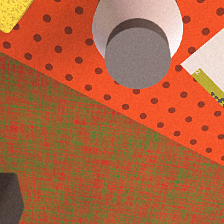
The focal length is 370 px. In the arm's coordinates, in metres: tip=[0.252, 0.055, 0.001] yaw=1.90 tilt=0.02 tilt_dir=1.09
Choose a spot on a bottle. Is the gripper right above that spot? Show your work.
Bottle: at (137, 39)
Going straight down, the gripper lands at: (140, 55)
Offset right in the image ≈ -0.001 m
Offset up in the image ≈ 0.008 m
Image right, in the arm's axes = (cos(yaw), sin(yaw)) = (cos(1.90), sin(1.90)) = (-0.323, 0.946)
Image up, in the arm's axes = (-sin(yaw), cos(yaw)) = (-0.946, -0.323)
Move = offset right · image right + offset up · image up = -0.001 · (-0.323, 0.946) + 0.008 · (-0.946, -0.323) = (-0.007, -0.004) m
New position = tip + move = (0.252, 0.055) + (-0.007, -0.004) = (0.245, 0.051) m
Length of the move = √((-0.007)² + (-0.004)²) = 0.008 m
Lined up (within 0.02 m)? 0.008 < 0.02, so yes
